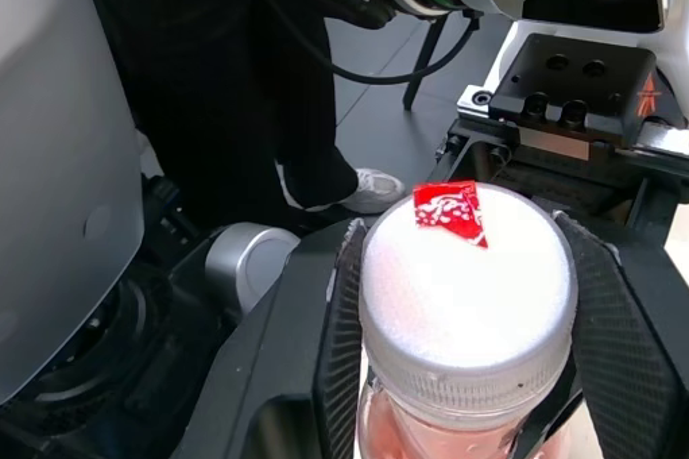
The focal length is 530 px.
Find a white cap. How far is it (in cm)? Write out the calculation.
Location: (468, 323)
Endpoints: (360, 306), (575, 306)
Size in pixels = 575 − 360 = 215 px
Real size ≈ 3.4 cm
Depth = focal length × real size / size in pixels = 530 × 3.4 / 215 = 8.4 cm
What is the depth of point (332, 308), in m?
0.072
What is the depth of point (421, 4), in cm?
29.3
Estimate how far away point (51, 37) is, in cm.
18.4
